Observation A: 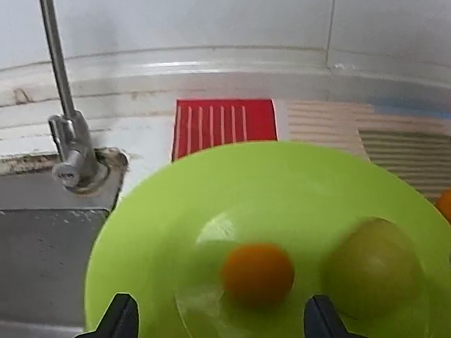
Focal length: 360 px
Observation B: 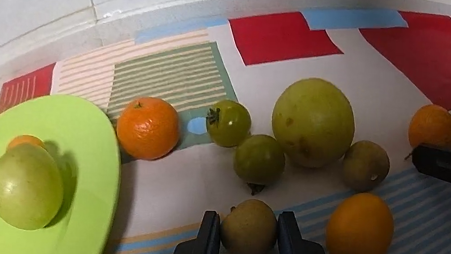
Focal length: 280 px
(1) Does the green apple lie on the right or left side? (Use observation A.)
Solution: Right.
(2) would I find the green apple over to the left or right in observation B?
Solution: Left.
